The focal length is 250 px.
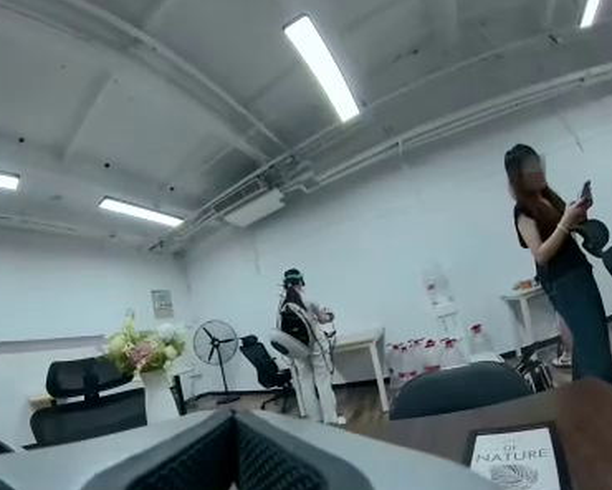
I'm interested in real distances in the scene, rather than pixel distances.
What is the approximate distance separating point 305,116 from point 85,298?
12.608 ft

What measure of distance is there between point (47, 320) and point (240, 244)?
309.9 cm

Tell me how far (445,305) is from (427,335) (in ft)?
1.279

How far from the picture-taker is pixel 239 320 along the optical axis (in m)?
3.784

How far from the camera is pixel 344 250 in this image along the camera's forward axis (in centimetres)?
333.3

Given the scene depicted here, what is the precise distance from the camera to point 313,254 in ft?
11.516

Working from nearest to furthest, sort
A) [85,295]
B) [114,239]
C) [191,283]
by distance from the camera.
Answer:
[85,295], [114,239], [191,283]

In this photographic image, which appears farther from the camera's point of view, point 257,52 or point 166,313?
point 166,313

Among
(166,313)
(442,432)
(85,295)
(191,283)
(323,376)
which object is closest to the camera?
(442,432)

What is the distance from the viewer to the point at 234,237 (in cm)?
414.7

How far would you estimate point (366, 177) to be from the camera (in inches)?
133.59

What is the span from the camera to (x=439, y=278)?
2804 millimetres

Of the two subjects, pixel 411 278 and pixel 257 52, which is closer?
pixel 257 52

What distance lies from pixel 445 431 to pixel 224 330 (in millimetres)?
3872

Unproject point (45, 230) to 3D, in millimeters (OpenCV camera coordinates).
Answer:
(-3377, -332, 2198)

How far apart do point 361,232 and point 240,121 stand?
1.995 metres

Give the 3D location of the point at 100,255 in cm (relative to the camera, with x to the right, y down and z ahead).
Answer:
(-304.1, 7.2, 292.3)

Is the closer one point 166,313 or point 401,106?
point 401,106

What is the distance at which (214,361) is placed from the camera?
139.37 inches

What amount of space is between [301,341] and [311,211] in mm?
2095

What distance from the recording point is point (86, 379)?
59.8cm

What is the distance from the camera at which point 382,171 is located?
3319mm

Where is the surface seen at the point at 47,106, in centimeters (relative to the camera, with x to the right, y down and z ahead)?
(-220.3, -140.6, 139.2)
